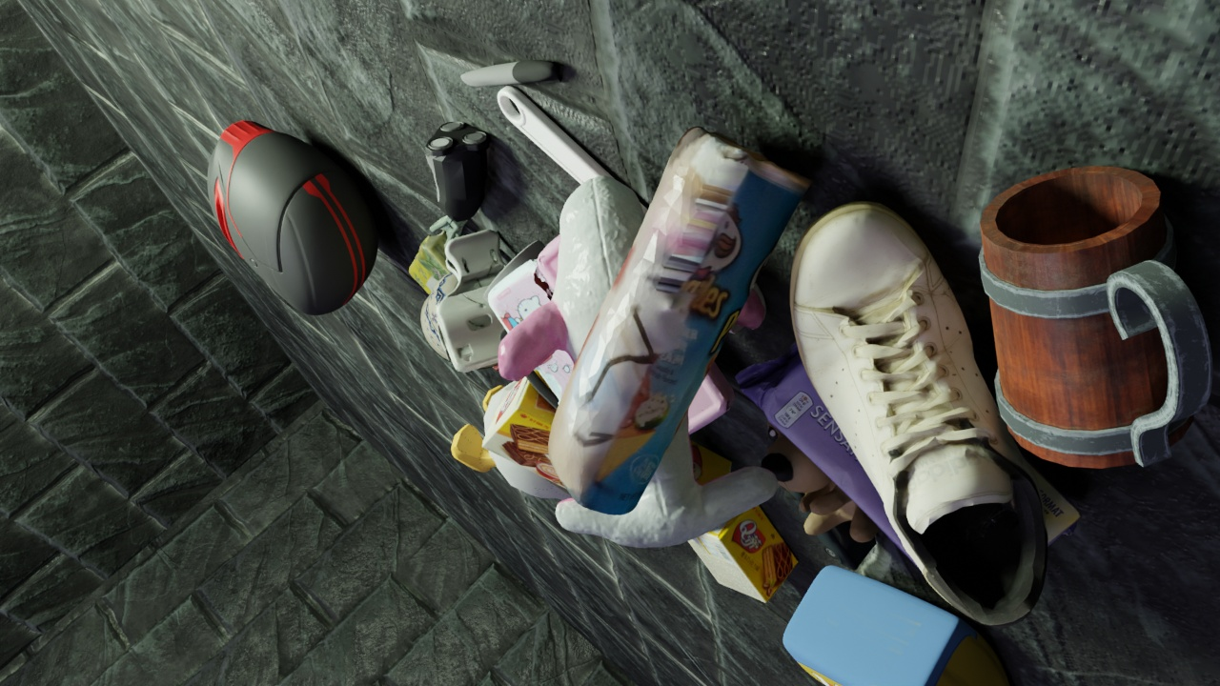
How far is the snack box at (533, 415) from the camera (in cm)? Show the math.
Edge pixels: (454, 435), (704, 426)
Physical size ≈ 25.3 cm
Apparent size = √((704 - 454)² + (435 - 426)²) = 250 px
Focal length ≈ 870 px
Distance from the camera = focal length × physical size / apparent size = 870 × 25.3 / 250 = 88.0 cm
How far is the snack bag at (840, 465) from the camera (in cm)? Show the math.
Edge pixels: (735, 375), (1058, 537)
Physical size ≈ 22.5 cm
Apparent size = √((1058 - 735)² + (537 - 375)²) = 361 px
Distance from the camera = focal length × physical size / apparent size = 870 × 22.5 / 361 = 54.2 cm
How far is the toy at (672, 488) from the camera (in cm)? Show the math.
Edge pixels: (567, 198), (727, 524)
Physical size ≈ 26.5 cm
Apparent size = √((727 - 567)² + (524 - 198)²) = 363 px
Distance from the camera = focal length × physical size / apparent size = 870 × 26.5 / 363 = 63.5 cm
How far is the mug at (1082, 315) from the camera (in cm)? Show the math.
Edge pixels: (1095, 165), (1095, 467)
Physical size ≈ 12.8 cm
Apparent size = 467 - 165 = 302 px
Distance from the camera = focal length × physical size / apparent size = 870 × 12.8 / 302 = 36.9 cm
